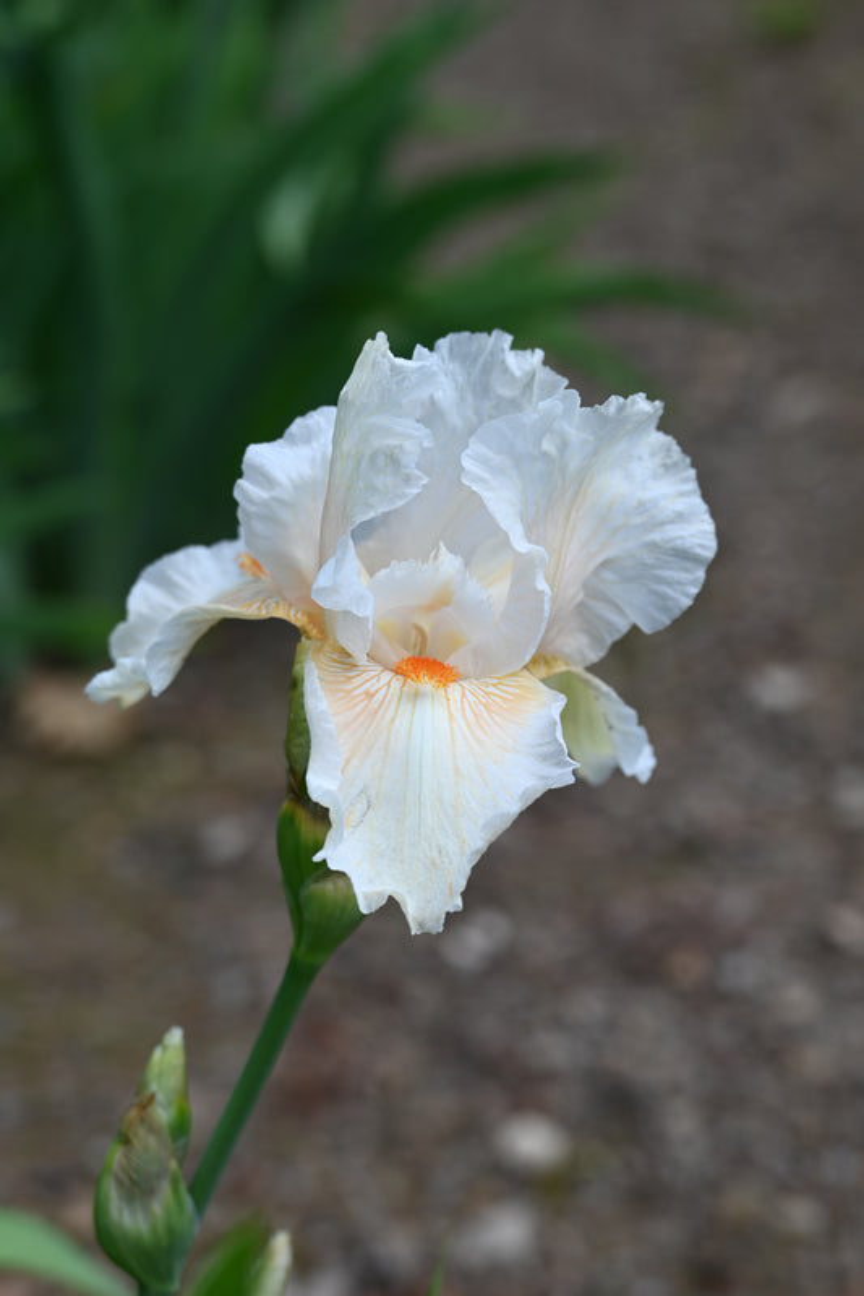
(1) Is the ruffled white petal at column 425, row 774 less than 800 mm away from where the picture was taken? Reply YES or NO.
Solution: YES
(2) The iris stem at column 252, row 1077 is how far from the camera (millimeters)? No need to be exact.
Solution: roughly 487 mm
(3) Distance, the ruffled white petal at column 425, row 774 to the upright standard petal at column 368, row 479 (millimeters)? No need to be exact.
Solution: roughly 66 mm
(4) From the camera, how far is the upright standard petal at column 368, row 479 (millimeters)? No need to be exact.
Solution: roughly 467 mm
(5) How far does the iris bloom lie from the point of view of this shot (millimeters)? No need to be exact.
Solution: roughly 498 mm
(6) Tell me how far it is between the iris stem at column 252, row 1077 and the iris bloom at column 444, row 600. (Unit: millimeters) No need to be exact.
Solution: roughly 116 mm
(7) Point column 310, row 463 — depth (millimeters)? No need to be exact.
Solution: roughly 484 mm
